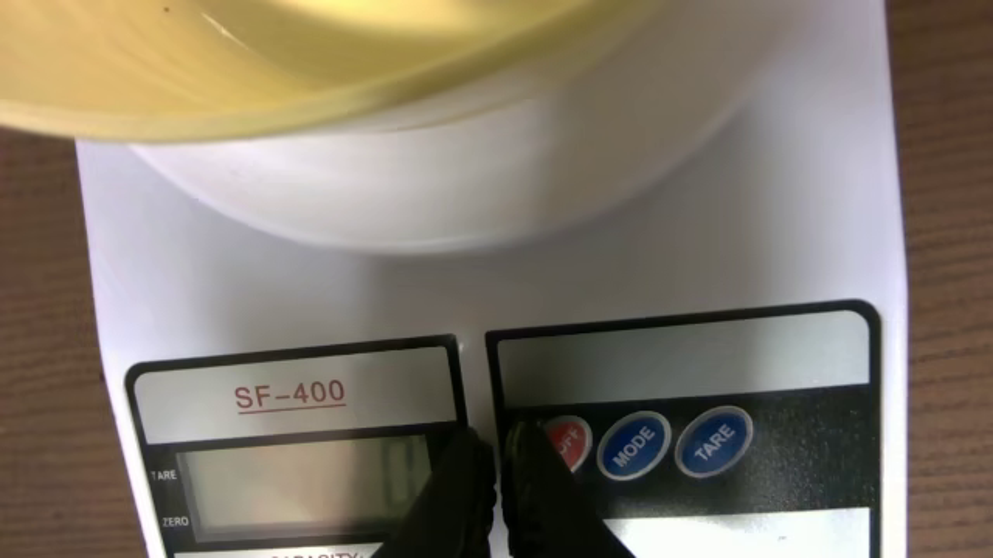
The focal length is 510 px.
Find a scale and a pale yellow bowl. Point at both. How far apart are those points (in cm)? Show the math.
Scale: at (685, 330), depth ≈ 8.9 cm
Pale yellow bowl: at (129, 70), depth ≈ 7.5 cm
Gap in the image plane ≈ 9.7 cm
Depth gap = 8.9 - 7.5 = 1.4 cm
Straight-line distance = sqrt(gap in the image plane^2 + depth gap^2) = sqrt(9.7^2 + 1.4^2) = 9.8 cm
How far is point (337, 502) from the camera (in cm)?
10.1
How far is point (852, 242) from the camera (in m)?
0.09
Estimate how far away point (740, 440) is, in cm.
9.1
